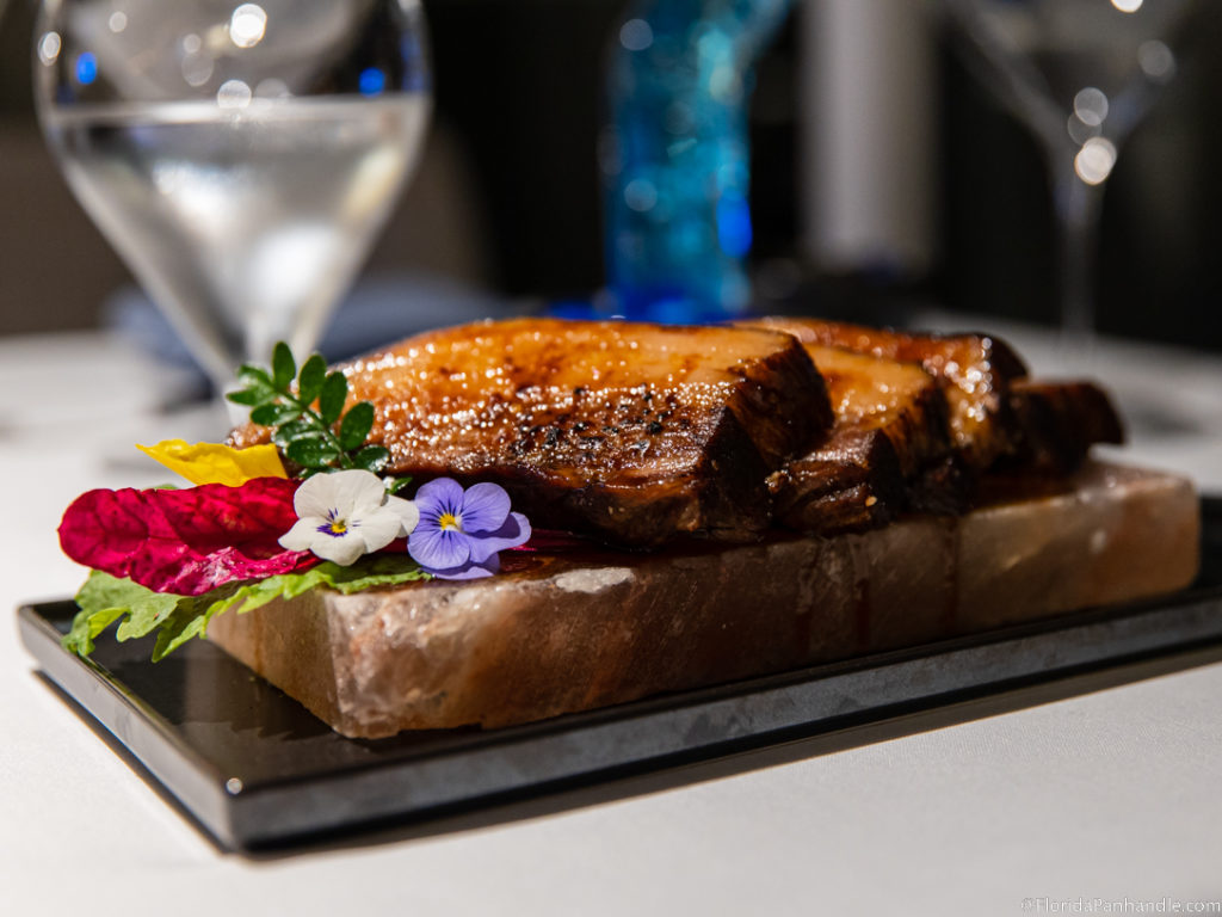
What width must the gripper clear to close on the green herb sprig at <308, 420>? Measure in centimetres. about 1.7 centimetres
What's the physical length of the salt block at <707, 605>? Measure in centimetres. about 17.8 centimetres
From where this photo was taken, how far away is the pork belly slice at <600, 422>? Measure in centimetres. about 39.9 centimetres
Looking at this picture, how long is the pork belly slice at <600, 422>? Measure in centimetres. about 10.6 centimetres
